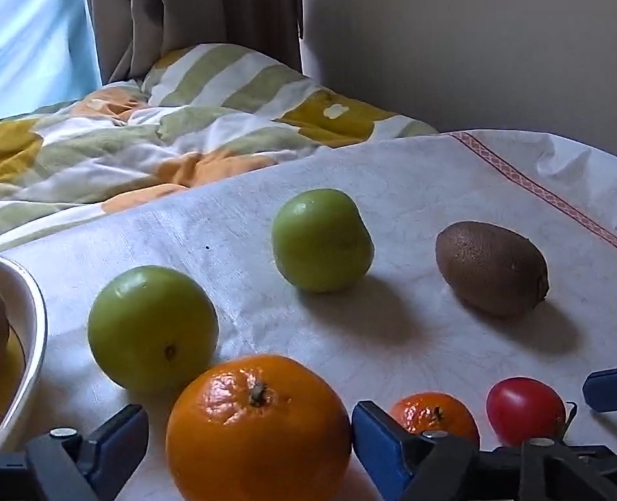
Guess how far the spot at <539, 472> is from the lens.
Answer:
8.0 cm
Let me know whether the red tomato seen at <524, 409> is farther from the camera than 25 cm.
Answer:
no
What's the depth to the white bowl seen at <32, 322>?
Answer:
18.1 cm
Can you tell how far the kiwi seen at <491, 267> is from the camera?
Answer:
23.4 cm
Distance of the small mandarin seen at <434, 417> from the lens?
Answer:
15.6 cm
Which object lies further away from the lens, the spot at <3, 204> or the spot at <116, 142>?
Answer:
the spot at <116, 142>
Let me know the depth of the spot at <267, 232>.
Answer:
30.3 cm
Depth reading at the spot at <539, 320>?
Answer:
24.1 cm
